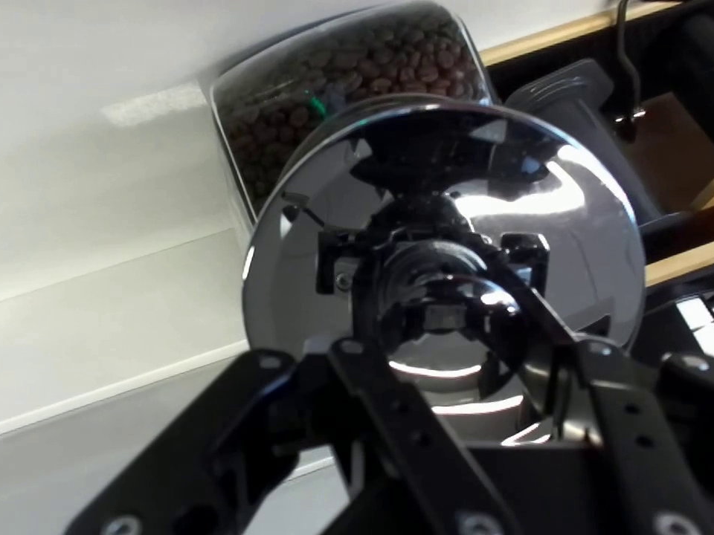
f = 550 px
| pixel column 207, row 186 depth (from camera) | 39.3 centimeters |
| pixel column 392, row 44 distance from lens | 26.1 centimeters |
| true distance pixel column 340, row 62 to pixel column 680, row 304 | 24.0 centimeters |
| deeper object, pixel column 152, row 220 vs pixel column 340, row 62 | Pixel column 152, row 220 |
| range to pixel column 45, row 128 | 30.7 centimeters |
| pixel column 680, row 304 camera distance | 32.6 centimeters |
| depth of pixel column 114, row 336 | 41.4 centimeters |
